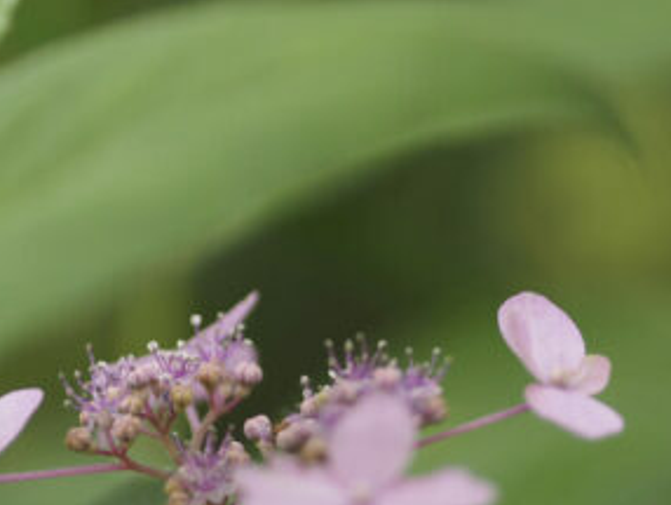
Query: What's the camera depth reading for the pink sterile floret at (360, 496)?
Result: Estimated at 0.217 m.
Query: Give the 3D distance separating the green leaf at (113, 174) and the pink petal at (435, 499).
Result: My estimate is 0.049 m.
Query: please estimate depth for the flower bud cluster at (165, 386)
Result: It's roughly 0.259 m from the lens.
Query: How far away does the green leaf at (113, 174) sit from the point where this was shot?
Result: 0.242 m or so.
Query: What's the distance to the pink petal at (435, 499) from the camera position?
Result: Close to 0.213 m.
